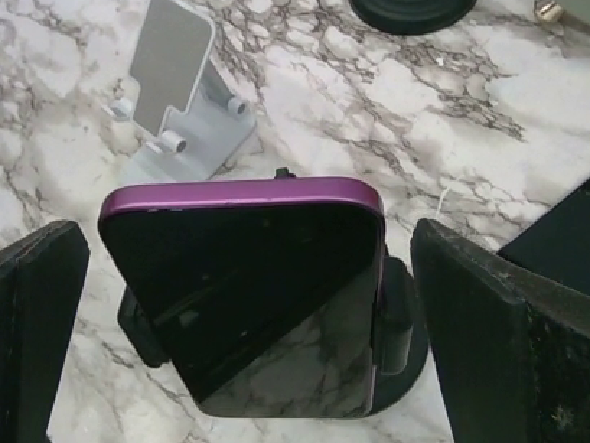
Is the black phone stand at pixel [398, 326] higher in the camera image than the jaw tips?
No.
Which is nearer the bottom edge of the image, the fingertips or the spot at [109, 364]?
The spot at [109, 364].
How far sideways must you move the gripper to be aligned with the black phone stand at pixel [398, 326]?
Right by 0.043 m.
